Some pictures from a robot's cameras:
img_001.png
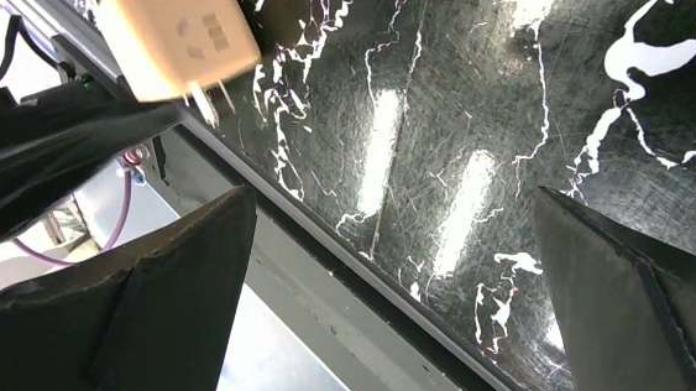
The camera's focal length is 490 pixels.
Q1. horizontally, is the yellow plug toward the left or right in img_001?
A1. left

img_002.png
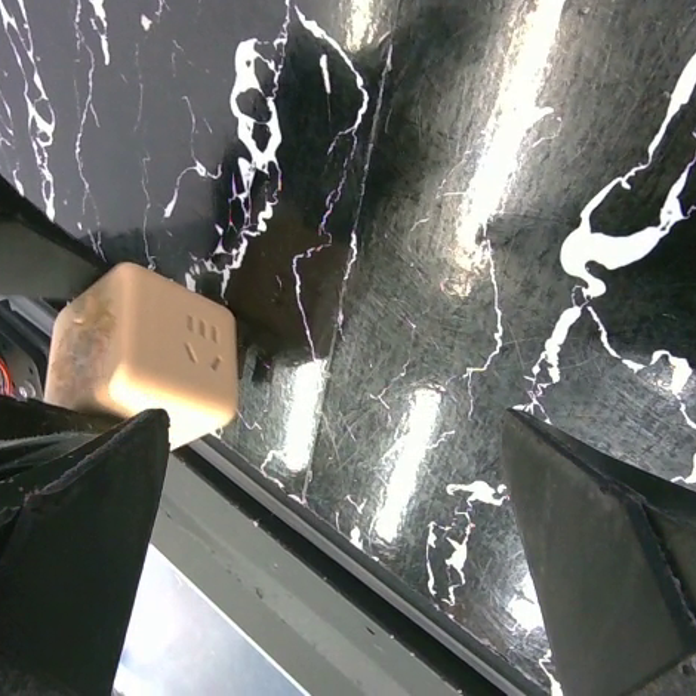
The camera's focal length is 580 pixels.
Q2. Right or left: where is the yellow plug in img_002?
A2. left

